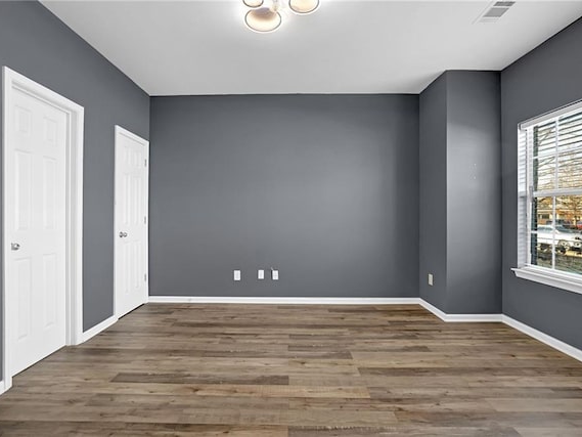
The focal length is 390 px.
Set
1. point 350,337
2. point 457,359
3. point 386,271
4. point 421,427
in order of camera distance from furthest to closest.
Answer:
point 386,271
point 350,337
point 457,359
point 421,427

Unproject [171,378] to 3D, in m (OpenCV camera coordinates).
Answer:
(-0.84, 1.12, 2.72)

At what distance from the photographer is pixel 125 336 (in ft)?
12.0

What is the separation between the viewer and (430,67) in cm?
411

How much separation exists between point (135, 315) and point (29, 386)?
1.84 metres

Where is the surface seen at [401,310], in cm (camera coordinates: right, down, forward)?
(133, 111, 469)

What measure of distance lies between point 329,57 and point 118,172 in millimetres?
2501

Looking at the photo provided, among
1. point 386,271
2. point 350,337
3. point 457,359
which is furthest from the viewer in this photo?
point 386,271

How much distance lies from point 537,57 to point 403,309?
2.97 metres

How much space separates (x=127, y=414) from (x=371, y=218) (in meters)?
3.66

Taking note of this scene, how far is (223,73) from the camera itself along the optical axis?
4268mm

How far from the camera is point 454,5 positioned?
2889mm

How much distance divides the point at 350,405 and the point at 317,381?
379 millimetres

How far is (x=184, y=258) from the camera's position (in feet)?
16.8

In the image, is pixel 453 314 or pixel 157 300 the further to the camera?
pixel 157 300

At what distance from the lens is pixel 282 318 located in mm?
4308

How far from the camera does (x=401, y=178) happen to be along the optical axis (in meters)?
5.08

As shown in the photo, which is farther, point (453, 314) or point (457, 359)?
point (453, 314)

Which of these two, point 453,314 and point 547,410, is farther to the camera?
point 453,314

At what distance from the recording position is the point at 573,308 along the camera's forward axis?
3.18 meters

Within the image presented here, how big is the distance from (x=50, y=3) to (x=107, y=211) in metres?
1.86

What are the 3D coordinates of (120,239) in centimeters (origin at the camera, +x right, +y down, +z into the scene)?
(-188, 24, 426)

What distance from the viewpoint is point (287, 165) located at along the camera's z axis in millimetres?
5105
